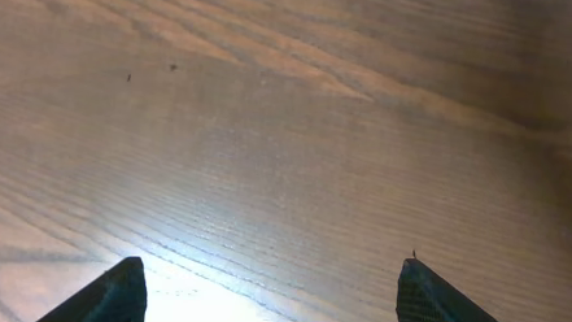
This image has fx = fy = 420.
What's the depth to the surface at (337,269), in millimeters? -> 319 mm.
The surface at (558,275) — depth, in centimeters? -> 31.0 cm.
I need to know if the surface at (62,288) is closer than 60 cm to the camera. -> Yes.
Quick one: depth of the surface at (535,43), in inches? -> 12.7 in.
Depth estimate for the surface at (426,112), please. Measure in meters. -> 0.325 m.
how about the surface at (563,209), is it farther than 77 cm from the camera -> No.
